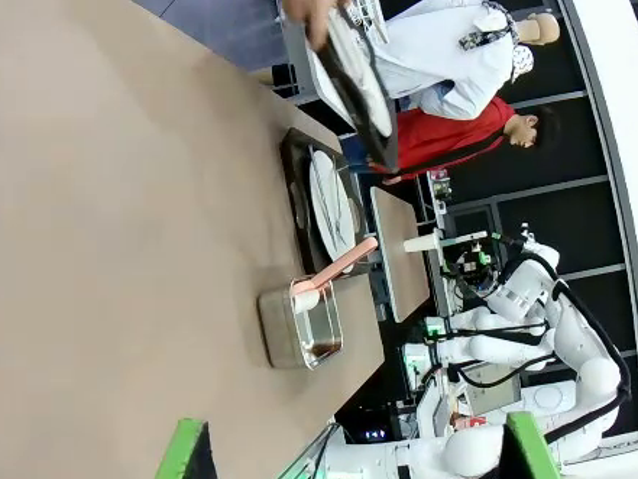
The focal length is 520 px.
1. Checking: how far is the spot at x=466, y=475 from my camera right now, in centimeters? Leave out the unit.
98.1
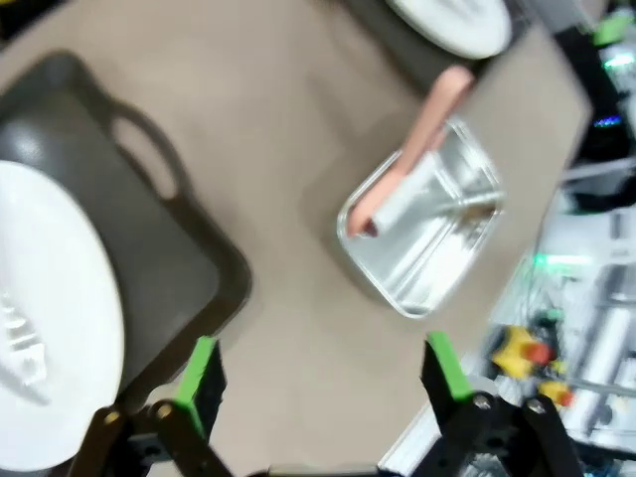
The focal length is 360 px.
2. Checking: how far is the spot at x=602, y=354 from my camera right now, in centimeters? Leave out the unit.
75.6
